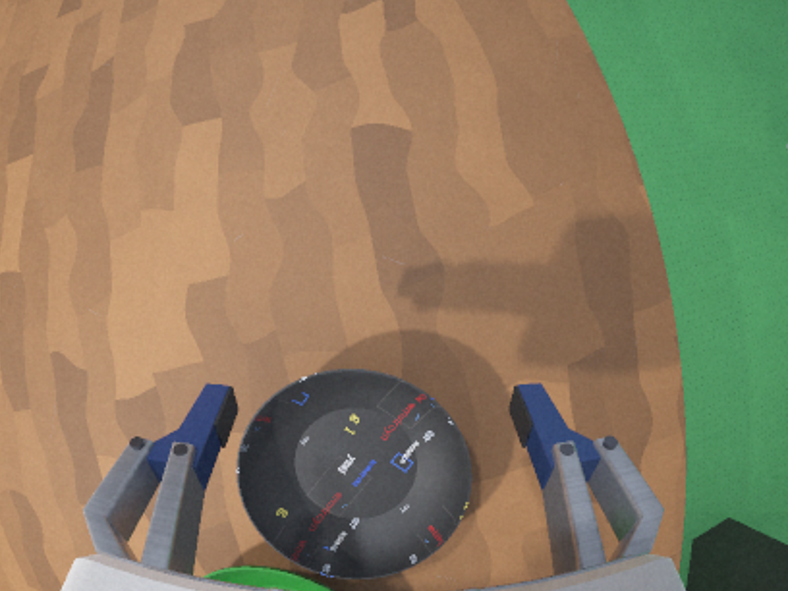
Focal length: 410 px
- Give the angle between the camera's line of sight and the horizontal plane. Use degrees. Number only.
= 85
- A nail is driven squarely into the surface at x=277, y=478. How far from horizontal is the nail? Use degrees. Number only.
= 54
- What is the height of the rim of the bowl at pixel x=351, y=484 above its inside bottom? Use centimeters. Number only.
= 3
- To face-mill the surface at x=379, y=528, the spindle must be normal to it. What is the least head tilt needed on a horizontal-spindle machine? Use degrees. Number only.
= 58
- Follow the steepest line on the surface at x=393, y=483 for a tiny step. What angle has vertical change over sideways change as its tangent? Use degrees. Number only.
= 0
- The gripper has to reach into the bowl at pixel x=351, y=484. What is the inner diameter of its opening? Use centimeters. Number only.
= 11
